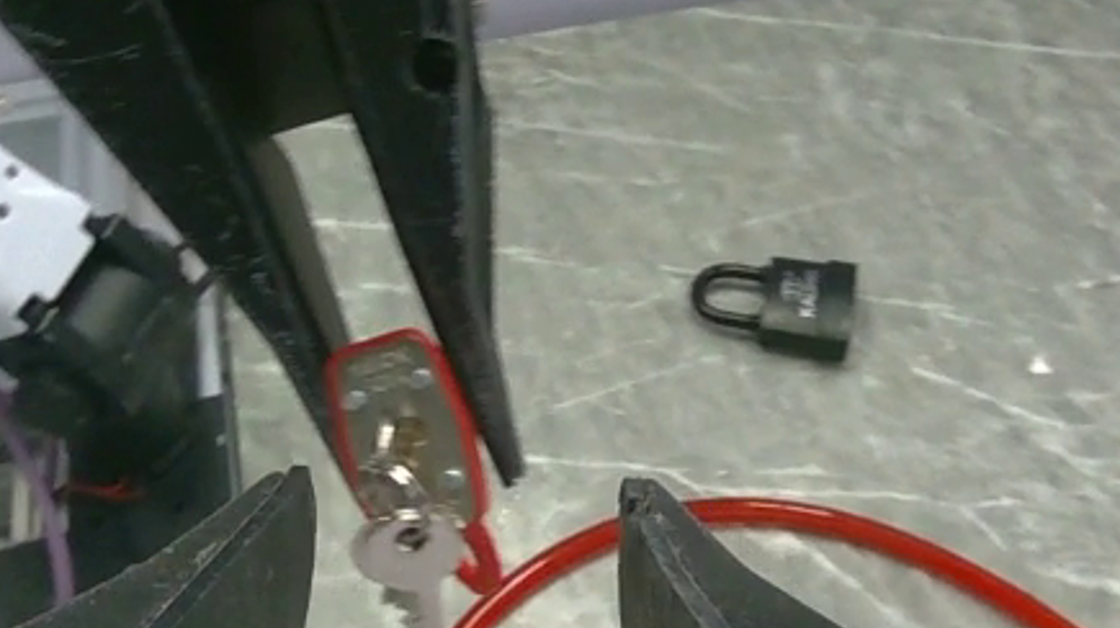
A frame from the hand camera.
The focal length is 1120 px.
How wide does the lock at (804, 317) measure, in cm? Approx. 5.1 cm
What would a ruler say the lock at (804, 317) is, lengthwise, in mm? Approx. 86 mm
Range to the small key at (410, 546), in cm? Approx. 17.0 cm
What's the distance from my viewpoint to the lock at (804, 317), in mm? Approx. 599 mm
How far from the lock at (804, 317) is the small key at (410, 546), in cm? Approx. 46.6 cm
